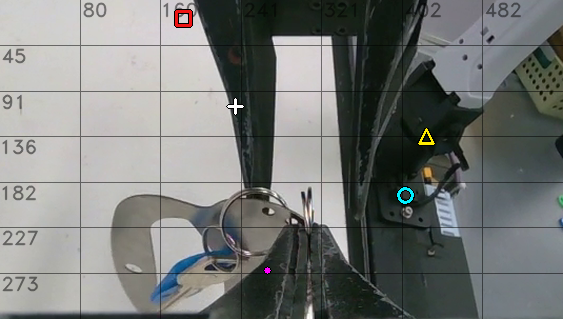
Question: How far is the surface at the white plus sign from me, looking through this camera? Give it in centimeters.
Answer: 14.8 cm

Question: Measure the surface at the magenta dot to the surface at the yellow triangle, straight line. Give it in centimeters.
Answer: 44.6 cm

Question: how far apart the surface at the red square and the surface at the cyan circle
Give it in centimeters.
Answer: 36.5 cm

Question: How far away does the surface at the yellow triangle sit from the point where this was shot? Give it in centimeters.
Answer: 51.0 cm

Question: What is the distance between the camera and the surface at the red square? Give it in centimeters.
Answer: 61.3 cm

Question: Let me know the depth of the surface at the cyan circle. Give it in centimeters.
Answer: 54.7 cm

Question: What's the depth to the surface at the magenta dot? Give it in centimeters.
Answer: 10.1 cm

